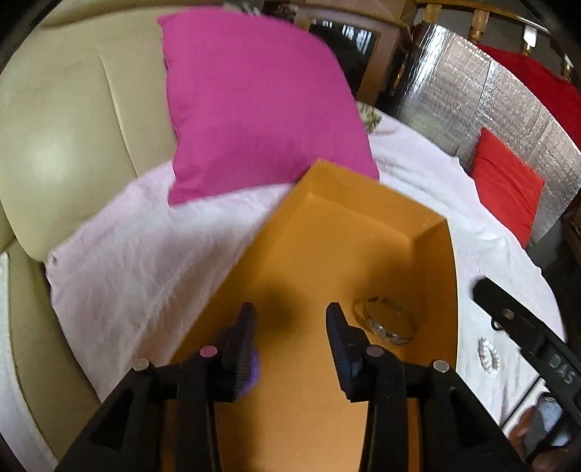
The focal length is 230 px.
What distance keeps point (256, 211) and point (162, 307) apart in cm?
16.2

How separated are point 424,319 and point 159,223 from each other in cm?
31.9

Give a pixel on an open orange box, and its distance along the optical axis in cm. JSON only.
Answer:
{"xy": [326, 234], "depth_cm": 27.3}

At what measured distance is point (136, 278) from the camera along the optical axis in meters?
0.195

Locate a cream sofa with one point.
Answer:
(67,137)

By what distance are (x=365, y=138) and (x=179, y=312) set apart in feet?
1.403

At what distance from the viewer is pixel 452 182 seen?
482 mm

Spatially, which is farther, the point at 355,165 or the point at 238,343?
the point at 355,165

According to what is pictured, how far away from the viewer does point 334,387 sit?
6.09 inches

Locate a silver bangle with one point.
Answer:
(389,324)

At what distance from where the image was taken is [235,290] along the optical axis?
0.178 metres

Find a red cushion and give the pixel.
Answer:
(508, 182)

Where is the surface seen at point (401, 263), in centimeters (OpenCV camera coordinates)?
(14.3, 3.3, 26.5)

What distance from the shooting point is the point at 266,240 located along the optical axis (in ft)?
0.698

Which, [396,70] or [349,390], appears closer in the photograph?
[349,390]

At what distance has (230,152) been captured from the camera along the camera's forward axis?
0.839 ft

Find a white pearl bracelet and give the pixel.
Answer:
(489, 356)

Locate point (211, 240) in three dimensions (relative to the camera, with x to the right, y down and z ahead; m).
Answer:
(-0.088, 0.004, 0.244)

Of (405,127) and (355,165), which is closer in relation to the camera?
(355,165)

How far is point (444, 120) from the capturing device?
723mm

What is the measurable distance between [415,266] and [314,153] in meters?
0.210

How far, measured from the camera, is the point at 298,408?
5.45 inches

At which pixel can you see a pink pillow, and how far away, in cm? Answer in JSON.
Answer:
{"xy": [260, 108], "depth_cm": 25.7}
